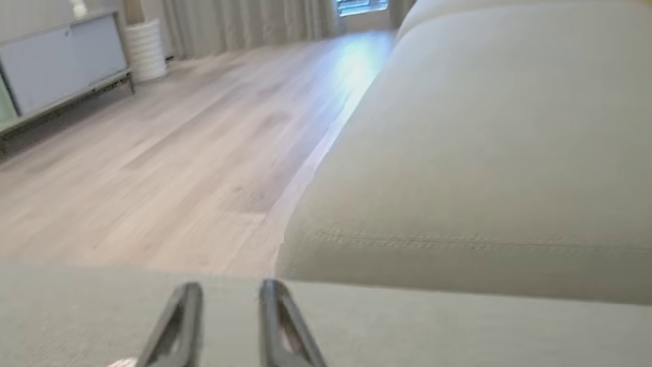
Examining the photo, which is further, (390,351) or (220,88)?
(220,88)

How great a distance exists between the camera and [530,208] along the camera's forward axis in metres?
0.437

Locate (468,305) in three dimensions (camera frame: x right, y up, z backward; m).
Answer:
(0.085, -0.074, -0.297)

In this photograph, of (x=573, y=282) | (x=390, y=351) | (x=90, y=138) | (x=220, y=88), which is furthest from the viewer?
(x=220, y=88)

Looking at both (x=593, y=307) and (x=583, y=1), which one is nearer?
(x=593, y=307)

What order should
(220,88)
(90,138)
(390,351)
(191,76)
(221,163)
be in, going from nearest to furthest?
(390,351), (221,163), (90,138), (220,88), (191,76)

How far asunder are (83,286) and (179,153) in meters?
1.459

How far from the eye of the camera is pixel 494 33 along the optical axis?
100.4 cm

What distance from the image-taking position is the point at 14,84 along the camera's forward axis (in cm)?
198.7

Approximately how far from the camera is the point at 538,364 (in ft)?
0.788

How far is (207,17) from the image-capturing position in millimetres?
3665

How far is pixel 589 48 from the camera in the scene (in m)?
0.816

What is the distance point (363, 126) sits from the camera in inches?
26.10

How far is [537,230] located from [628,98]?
26.5 centimetres

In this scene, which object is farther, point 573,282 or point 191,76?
point 191,76

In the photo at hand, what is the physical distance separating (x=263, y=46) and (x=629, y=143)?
342.1cm

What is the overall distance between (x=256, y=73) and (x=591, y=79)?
7.643 feet

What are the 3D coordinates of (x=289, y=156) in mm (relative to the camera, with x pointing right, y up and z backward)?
(-121, 89, -1581)

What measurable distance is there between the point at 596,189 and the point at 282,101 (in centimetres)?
184.0

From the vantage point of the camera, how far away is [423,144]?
1.811ft

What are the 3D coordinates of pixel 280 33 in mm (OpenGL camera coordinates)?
(-351, 1091, -3647)

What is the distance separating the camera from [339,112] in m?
1.935

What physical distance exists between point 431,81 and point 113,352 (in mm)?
641
